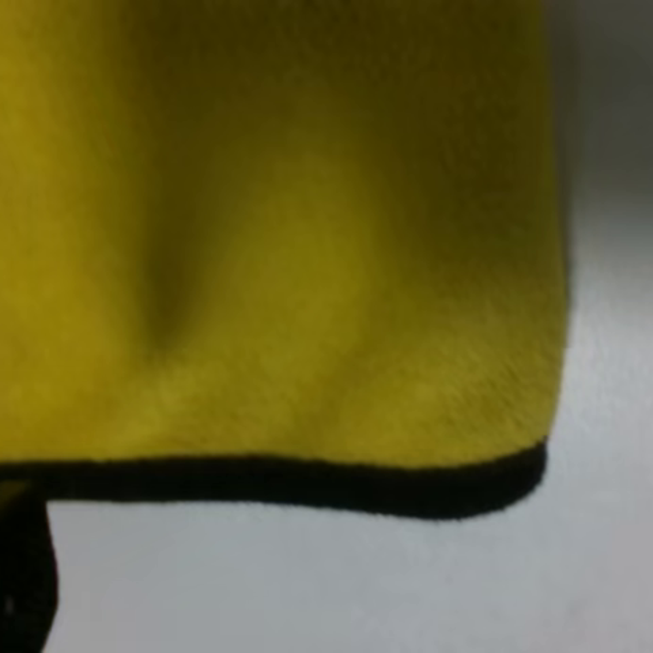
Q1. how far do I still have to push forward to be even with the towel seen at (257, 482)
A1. The towel seen at (257, 482) is 0.049 metres ahead.

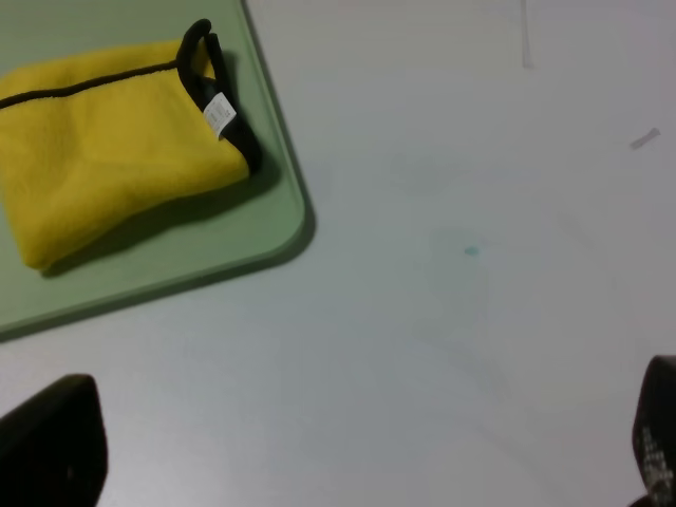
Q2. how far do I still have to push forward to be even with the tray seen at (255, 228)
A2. The tray seen at (255, 228) is 0.313 metres ahead.

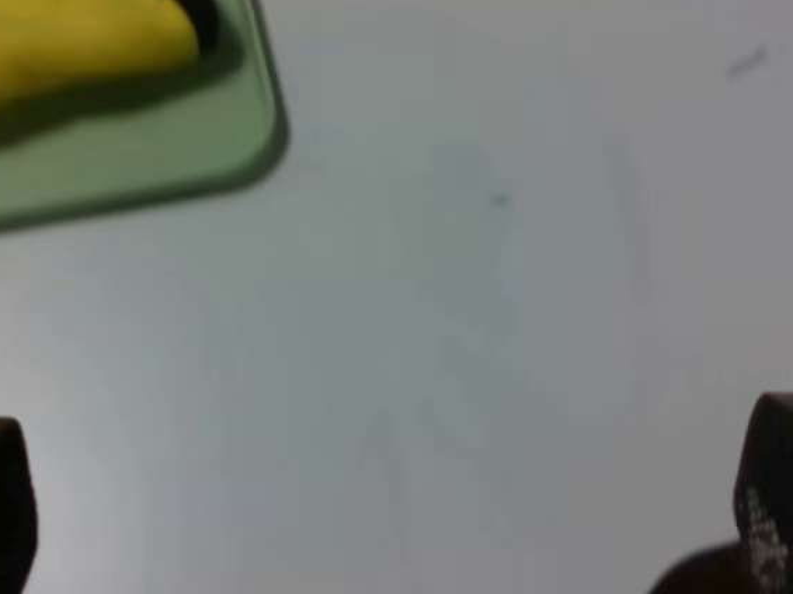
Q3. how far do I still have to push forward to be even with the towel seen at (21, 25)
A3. The towel seen at (21, 25) is 0.297 metres ahead.

